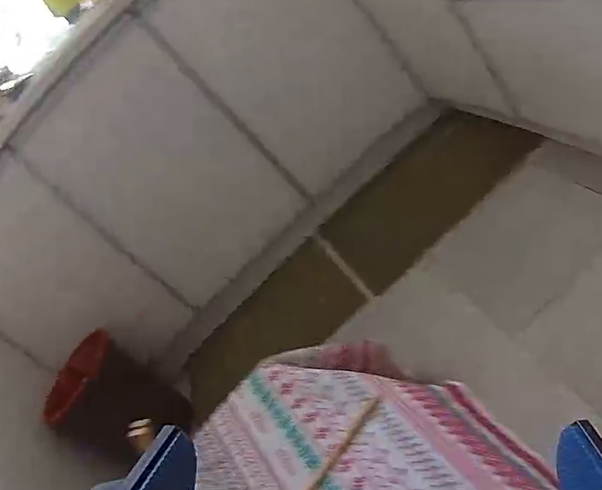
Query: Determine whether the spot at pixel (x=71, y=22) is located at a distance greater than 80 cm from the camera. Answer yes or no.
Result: Yes
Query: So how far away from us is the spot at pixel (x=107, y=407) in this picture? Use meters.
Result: Approximately 1.012 m.
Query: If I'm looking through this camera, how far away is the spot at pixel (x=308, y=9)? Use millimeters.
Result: About 1102 mm.
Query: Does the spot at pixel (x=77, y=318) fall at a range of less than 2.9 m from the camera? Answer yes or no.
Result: Yes
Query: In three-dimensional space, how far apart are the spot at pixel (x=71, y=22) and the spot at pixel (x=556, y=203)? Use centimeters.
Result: Best guess: 154.5 cm.
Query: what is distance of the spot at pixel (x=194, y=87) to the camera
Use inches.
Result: Close to 43.5 in.
